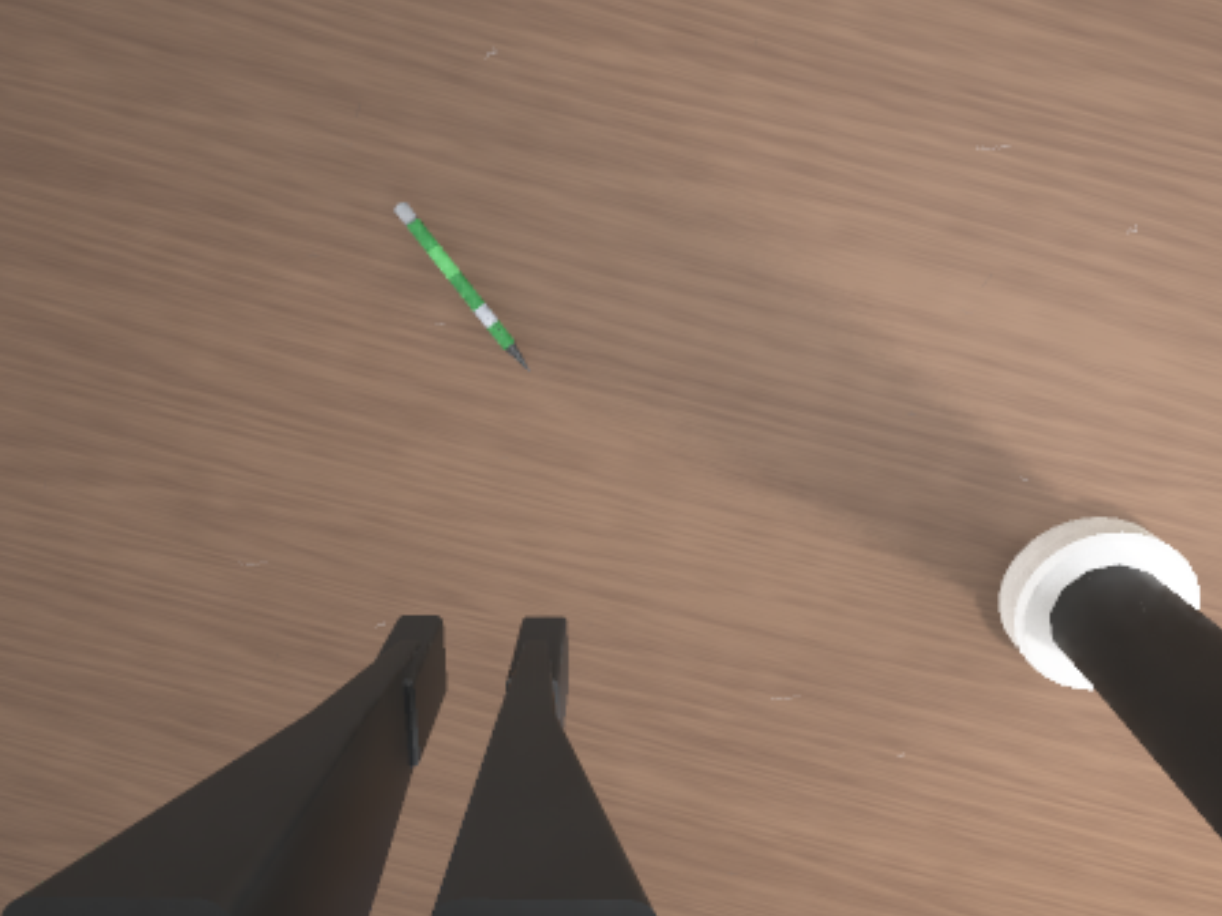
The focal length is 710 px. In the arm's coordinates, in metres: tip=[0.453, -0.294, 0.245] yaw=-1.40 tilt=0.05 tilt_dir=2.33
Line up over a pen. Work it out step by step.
Pen: pixel (457, 280)
Where the gripper would land: (609, 322)
Gap right in the picture: about -0.072 m
Gap up in the picture: about 0.020 m
Picture right, in the arm's axes = (cos(yaw), sin(yaw)) = (cos(-1.40), sin(-1.40)) = (0.170, -0.985)
Picture up, in the arm's axes = (-sin(yaw), cos(yaw)) = (0.985, 0.170)
Move = gap right * picture right + gap up * picture up = -0.072 * (0.170, -0.985) + 0.020 * (0.985, 0.170) = (0.007, 0.074) m
Target = tip + move = (0.453, -0.294) + (0.007, 0.074) = (0.460, -0.220) m
Length of the move = sqrt(0.007^2 + 0.074^2) = 0.074 m
Lined up before moving (within 0.02 m)? 0.074 >= 0.02, so no
